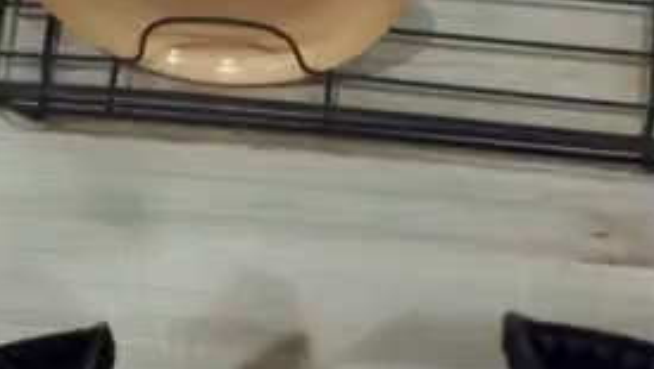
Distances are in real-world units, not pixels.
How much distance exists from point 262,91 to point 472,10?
4.74 inches

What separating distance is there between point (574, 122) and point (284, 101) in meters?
0.153

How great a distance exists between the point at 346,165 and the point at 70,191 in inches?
5.72

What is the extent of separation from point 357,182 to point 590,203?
121 mm

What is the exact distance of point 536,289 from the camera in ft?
1.459

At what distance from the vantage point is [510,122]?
460mm

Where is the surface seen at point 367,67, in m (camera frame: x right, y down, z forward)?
(0.021, -0.061, 0.470)

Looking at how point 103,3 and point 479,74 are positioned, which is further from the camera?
point 479,74

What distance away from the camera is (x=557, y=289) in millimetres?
445

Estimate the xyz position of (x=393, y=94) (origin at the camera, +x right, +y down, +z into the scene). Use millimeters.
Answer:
(35, -47, 466)

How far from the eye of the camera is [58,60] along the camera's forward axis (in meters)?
0.467

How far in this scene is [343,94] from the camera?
18.34 inches

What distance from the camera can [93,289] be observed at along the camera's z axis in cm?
44.2

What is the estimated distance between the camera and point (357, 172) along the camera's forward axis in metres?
0.457

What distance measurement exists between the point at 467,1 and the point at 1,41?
25.1 centimetres

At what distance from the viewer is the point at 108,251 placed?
44.6cm

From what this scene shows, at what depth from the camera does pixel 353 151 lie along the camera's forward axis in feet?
1.508

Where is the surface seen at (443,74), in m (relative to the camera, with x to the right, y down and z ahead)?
(0.061, -0.057, 0.469)
